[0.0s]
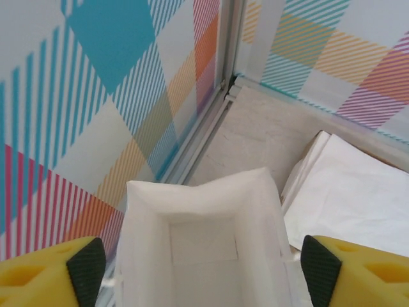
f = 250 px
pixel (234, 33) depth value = 0.468 metres
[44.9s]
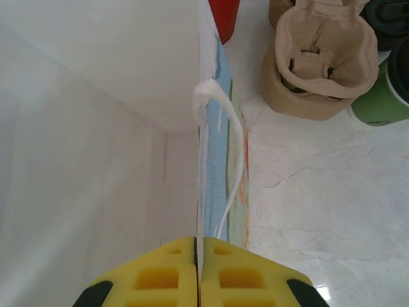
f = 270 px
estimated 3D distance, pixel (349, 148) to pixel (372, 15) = 0.184 metres
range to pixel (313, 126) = 0.377 metres
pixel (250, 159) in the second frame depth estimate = 0.364 metres
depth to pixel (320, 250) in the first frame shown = 0.080 metres
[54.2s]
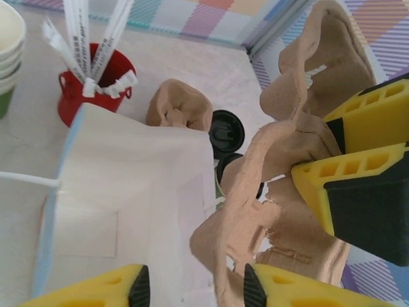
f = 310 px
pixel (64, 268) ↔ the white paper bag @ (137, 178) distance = 0.179 metres
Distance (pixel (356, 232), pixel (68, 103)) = 0.425 metres
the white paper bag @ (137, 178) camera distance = 0.350 metres
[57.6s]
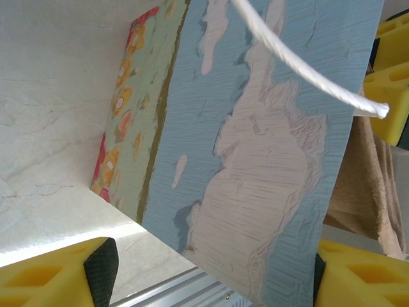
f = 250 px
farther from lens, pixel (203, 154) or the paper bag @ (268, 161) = pixel (203, 154)
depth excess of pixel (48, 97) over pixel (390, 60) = 0.091 metres
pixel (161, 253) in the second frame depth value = 0.076 metres
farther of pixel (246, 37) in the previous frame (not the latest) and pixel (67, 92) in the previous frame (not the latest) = pixel (246, 37) in the previous frame (not the latest)
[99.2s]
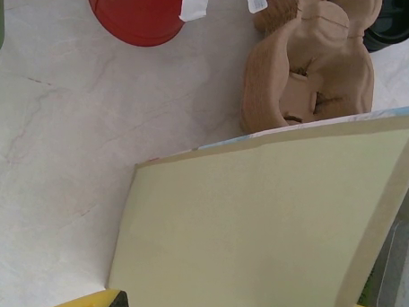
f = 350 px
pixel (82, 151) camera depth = 0.295 metres
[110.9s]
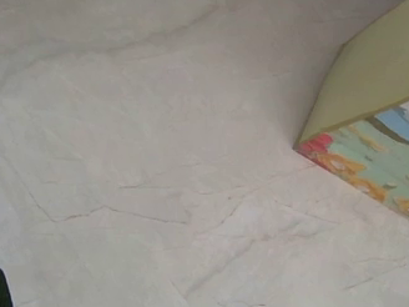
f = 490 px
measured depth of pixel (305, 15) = 0.421 metres
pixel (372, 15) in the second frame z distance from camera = 0.366 metres
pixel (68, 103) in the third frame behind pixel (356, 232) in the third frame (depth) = 0.303 metres
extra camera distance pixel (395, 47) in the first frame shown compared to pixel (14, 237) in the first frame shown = 0.166 metres
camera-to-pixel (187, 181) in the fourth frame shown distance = 0.121 metres
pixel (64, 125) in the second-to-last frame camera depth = 0.292 metres
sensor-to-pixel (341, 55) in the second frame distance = 0.311 metres
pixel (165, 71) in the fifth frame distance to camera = 0.331 metres
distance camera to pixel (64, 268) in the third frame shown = 0.405 metres
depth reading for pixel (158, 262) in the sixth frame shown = 0.359 metres
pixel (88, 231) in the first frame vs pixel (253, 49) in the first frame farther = pixel (253, 49) in the first frame
